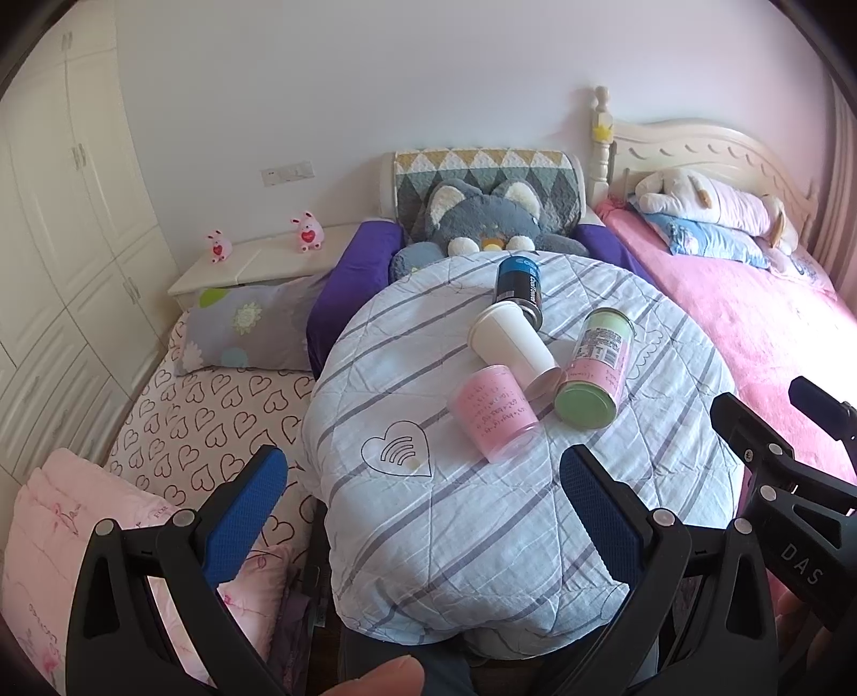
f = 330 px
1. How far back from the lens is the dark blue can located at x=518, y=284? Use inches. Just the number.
15.3
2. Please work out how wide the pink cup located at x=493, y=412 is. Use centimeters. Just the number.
6.1
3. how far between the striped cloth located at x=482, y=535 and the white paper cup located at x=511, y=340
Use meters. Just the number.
0.188
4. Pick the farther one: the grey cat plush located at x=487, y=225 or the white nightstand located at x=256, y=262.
white nightstand
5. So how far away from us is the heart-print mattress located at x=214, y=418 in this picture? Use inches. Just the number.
35.2
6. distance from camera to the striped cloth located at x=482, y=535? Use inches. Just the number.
9.3
